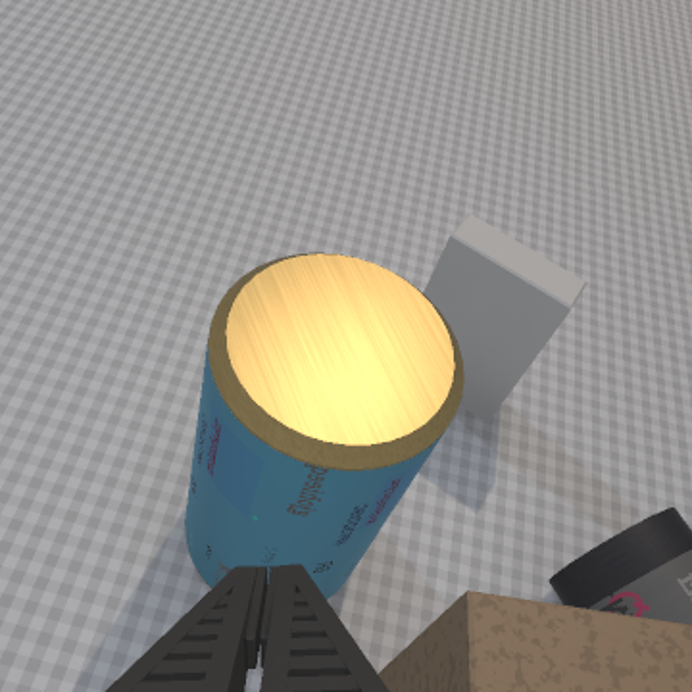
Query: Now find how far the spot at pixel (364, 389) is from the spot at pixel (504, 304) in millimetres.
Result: ~120 millimetres.
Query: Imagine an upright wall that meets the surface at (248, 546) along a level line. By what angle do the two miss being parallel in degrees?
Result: ~0°.
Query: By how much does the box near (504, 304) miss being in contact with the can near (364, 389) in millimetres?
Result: ~64 millimetres.
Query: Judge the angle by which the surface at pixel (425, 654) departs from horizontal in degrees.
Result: ~90°.
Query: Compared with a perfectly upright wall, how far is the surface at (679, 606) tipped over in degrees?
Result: ~68°.
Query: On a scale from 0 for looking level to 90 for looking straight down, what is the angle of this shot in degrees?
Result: ~52°.
